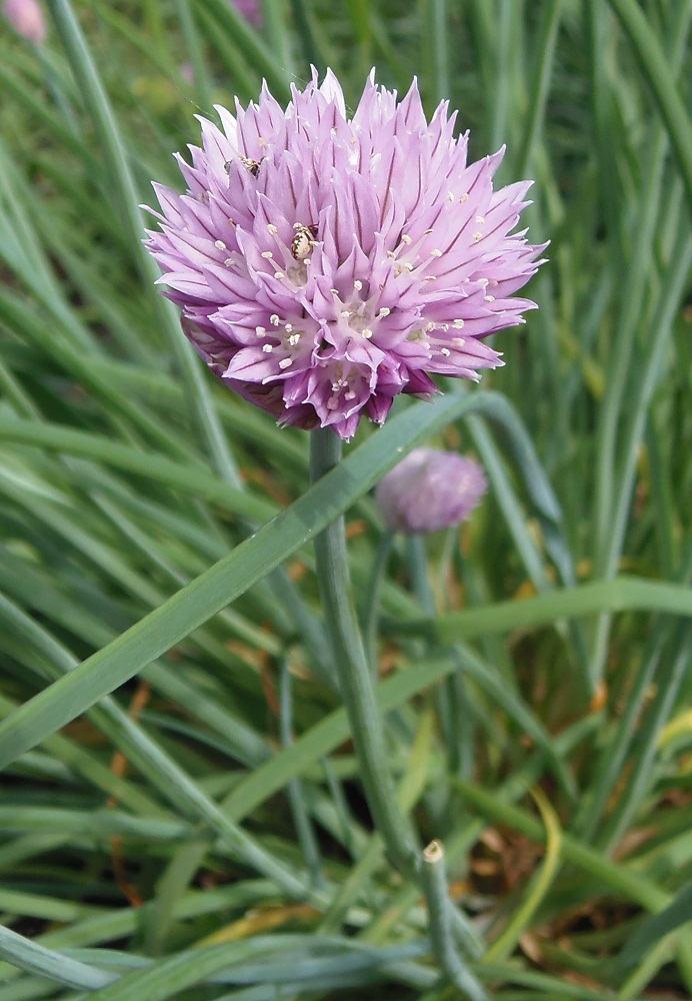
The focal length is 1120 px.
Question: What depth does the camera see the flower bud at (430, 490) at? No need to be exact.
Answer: The flower bud at (430, 490) sits about 0.14 m away.

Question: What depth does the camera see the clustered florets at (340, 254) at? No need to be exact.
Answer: The clustered florets at (340, 254) sits about 0.10 m away.

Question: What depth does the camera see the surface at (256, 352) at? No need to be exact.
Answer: The surface at (256, 352) sits about 0.10 m away.

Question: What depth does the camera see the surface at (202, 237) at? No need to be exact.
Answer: The surface at (202, 237) sits about 0.10 m away.

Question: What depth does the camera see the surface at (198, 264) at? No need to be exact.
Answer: The surface at (198, 264) sits about 0.10 m away.

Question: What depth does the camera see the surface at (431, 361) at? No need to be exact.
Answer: The surface at (431, 361) sits about 0.10 m away.

